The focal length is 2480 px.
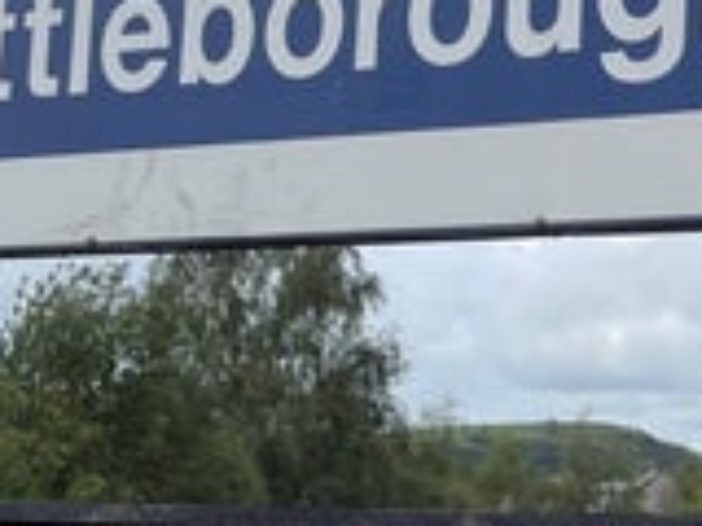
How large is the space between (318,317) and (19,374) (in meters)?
12.2

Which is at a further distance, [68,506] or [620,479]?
[620,479]

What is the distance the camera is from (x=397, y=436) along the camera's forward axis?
63668 mm

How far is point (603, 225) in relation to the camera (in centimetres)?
372

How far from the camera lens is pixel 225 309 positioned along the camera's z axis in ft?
200

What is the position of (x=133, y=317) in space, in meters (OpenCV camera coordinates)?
(-4.66, 1.18, 54.92)

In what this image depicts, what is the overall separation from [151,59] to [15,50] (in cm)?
32

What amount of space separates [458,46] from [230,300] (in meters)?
57.3

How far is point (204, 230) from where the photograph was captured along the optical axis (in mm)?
4181

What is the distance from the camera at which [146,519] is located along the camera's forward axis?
4.28m

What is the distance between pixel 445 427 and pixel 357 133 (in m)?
63.8

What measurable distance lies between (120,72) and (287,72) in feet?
1.19

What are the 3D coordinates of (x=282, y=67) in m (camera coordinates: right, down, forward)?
(-0.11, -0.32, 4.15)

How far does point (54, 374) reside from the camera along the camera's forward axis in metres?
52.5

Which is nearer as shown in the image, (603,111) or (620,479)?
(603,111)

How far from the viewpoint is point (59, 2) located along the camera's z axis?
4.45m

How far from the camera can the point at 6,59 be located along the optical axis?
4.53 m

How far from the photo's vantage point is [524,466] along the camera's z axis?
242ft

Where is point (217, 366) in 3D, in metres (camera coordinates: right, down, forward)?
(-3.20, 2.50, 61.16)

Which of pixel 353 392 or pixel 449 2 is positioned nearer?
pixel 449 2

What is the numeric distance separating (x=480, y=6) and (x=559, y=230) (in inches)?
15.6
